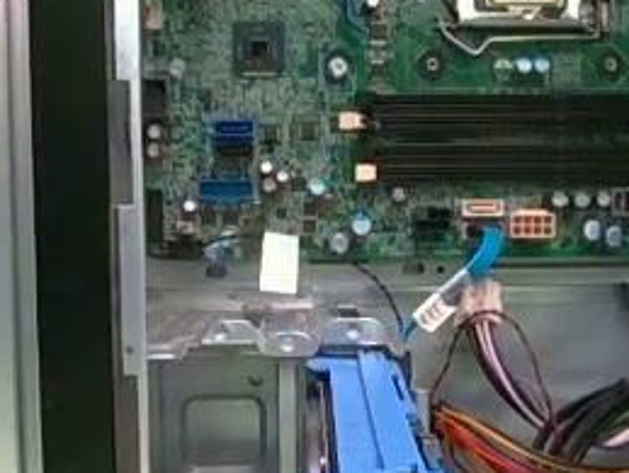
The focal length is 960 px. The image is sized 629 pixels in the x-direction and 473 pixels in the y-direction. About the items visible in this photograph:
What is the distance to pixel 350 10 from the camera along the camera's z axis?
0.395 metres

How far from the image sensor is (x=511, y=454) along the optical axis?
349 millimetres

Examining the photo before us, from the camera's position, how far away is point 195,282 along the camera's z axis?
1.308ft

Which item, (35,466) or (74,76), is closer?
(74,76)

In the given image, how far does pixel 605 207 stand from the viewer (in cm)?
39.8

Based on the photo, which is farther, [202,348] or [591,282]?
[591,282]

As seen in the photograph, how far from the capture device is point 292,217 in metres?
0.397

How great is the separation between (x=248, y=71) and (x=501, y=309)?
0.144 metres

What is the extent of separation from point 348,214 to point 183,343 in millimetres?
146

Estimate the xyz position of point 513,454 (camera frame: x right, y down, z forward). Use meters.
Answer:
(0.073, 0.080, 0.349)

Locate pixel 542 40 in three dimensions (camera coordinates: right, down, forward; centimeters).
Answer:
(9.4, -8.0, 39.9)

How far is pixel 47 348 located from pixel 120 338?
18 millimetres

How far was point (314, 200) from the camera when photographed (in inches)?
15.56

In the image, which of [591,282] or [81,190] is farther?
[591,282]

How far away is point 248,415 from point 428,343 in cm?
8.4

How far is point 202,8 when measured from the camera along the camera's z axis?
0.394 metres

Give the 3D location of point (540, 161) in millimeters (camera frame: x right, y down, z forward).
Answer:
(92, -30, 394)

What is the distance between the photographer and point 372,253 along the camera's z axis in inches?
15.71

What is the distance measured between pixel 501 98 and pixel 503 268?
0.071 m

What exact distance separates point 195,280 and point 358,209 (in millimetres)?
73

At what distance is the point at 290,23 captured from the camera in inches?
15.56
